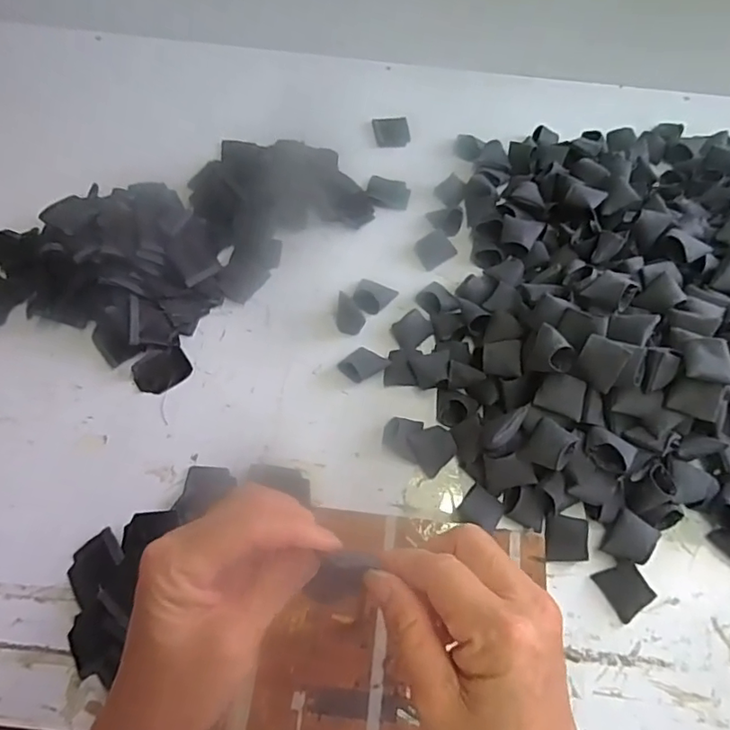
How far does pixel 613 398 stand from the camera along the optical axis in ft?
1.582

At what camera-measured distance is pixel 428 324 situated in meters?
0.594

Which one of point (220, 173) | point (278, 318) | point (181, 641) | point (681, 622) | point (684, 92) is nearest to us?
point (181, 641)

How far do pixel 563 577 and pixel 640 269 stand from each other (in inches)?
12.03

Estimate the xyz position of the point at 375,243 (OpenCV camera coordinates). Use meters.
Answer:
(0.012, -0.145, 0.653)

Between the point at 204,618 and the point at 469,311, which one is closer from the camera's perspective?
the point at 204,618

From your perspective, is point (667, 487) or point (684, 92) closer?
point (667, 487)

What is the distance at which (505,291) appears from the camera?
1.914 ft

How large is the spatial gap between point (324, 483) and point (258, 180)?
0.394 meters

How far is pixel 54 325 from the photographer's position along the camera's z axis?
57.9cm

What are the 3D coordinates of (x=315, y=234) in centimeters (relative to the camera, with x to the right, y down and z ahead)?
(-5.9, -15.5, 65.3)

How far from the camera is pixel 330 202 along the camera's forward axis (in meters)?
0.675

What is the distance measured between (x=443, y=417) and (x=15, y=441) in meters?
0.406

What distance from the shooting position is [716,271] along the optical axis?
55.9 centimetres

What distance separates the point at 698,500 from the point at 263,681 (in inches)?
16.02

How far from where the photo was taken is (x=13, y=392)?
0.538 metres

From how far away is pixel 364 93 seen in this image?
0.800 meters

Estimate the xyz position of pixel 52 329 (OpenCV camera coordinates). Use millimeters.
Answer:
(-327, -37, 577)

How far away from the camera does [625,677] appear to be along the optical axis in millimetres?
444

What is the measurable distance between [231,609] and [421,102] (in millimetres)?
759

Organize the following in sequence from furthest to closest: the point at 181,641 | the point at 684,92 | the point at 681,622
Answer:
the point at 684,92
the point at 681,622
the point at 181,641

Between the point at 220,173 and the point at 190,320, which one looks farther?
the point at 220,173

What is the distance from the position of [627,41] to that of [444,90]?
0.275 metres
